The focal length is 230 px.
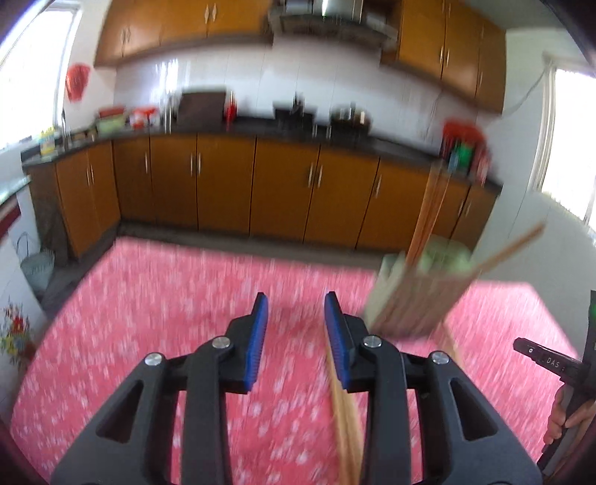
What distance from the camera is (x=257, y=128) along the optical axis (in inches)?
53.72

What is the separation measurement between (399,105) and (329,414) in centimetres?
208.5

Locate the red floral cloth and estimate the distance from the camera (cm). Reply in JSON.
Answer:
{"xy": [157, 298], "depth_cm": 29.7}

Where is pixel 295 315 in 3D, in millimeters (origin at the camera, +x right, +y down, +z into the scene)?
(-2, 105, 326)

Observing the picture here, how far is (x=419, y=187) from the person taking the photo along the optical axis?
4.443 feet

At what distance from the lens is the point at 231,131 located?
47.73 inches

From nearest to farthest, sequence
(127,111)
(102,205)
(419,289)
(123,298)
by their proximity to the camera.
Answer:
(419,289) < (123,298) < (102,205) < (127,111)

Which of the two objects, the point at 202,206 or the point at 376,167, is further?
the point at 202,206

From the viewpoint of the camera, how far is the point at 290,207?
146.4 cm

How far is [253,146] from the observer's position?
125.0 cm

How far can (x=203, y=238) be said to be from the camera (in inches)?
61.56

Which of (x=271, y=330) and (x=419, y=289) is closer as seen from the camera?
(x=419, y=289)

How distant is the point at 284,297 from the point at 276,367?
0.123m

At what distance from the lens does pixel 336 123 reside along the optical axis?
139.1 centimetres

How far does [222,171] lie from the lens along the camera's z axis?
1329 mm

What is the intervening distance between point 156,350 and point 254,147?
125.0 centimetres

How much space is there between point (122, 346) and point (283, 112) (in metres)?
1.493

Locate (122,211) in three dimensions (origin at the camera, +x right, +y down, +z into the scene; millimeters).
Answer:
(-1436, -264, 1473)
